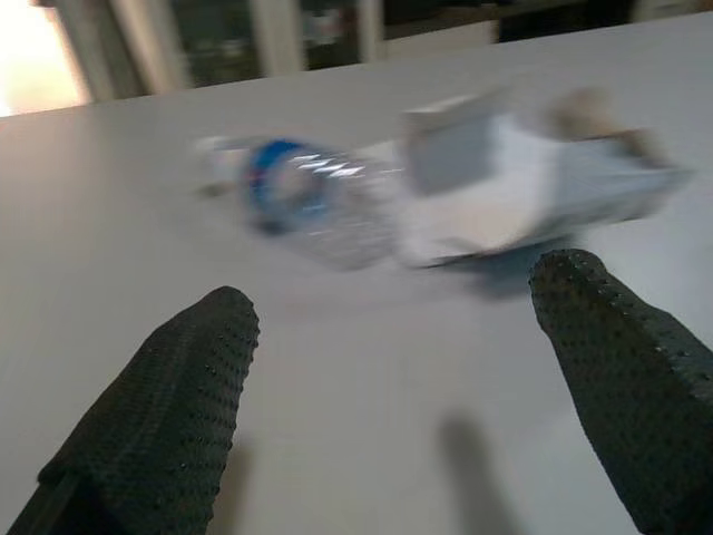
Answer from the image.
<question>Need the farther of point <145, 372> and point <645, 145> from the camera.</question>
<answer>That would be point <645, 145>.</answer>
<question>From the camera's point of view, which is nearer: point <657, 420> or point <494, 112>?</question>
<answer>Point <657, 420> is nearer.</answer>
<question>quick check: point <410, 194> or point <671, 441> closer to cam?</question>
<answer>Point <671, 441> is in front.</answer>
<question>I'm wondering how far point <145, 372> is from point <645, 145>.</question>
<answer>Just about 177 millimeters.</answer>
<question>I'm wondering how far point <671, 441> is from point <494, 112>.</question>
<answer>It comes to 233 millimeters.</answer>
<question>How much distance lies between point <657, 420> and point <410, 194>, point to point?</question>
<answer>Looks like 214 millimeters.</answer>
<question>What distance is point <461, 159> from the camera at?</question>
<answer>265 millimeters.</answer>
